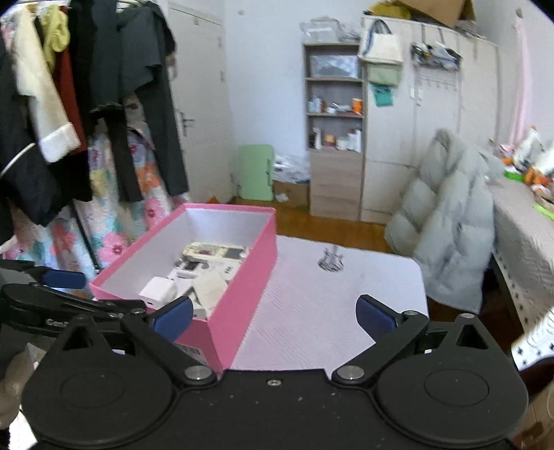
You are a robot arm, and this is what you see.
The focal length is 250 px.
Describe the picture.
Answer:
A black gripper with blue pads reaches over a white table holding an open pink box with items inside, in a cluttered room with hanging clothes, shelves and a grey puffer jacket draped over a chair.
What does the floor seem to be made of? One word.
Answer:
Wood
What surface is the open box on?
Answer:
A white tabletop
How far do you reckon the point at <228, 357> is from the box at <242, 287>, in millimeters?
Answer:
Roughly 96 millimeters.
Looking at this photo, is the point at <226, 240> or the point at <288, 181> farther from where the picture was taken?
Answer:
The point at <288, 181>.
